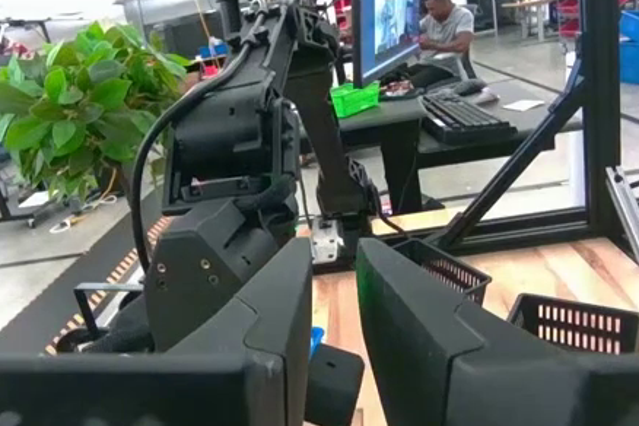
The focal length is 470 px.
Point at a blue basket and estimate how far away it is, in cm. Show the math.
Location: (632, 51)
Edges: (633, 43), (633, 83)
Apparent size = 83 - 43 = 40 px
Actual size ≈ 37.1 cm
Depth = focal length × actual size / apparent size = 470 × 37.1 / 40 = 435.9 cm
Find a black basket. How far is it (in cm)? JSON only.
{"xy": [473, 277], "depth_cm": 59.1}
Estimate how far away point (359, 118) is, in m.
1.135
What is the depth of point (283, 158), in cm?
29.7
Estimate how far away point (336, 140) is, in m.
0.615
